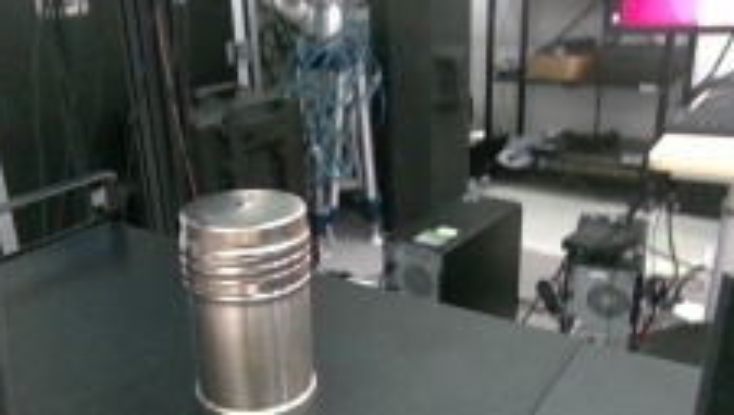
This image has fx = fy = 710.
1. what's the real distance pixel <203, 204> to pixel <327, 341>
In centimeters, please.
It's about 9.8 cm.
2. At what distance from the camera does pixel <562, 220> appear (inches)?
It's roughly 106.7 in from the lens.
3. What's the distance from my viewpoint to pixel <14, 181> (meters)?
It's about 1.859 m away.
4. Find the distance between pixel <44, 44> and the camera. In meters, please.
I'd estimate 1.879 m.
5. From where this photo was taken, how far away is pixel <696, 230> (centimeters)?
Approximately 258.5 cm.
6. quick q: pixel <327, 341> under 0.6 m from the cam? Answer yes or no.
Yes.
